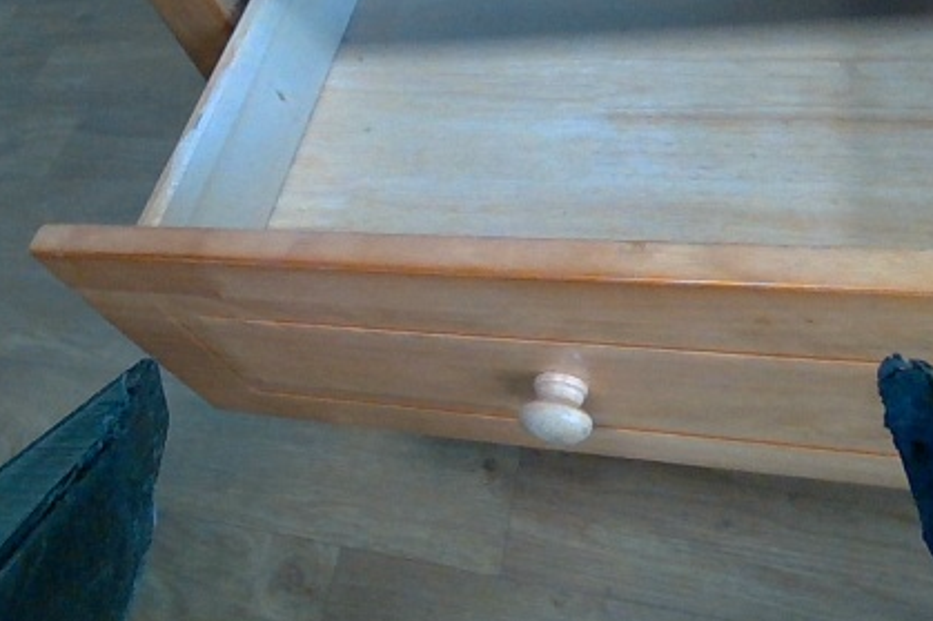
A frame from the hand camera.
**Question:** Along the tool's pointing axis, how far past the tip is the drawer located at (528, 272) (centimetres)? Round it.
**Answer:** 13 centimetres

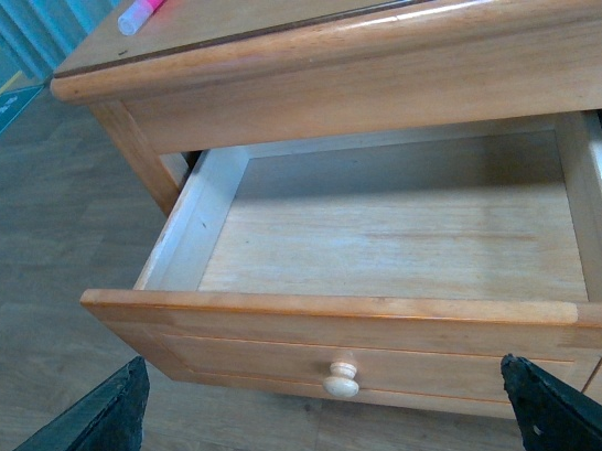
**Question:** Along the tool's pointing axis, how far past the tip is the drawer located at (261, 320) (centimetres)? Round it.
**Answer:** 15 centimetres

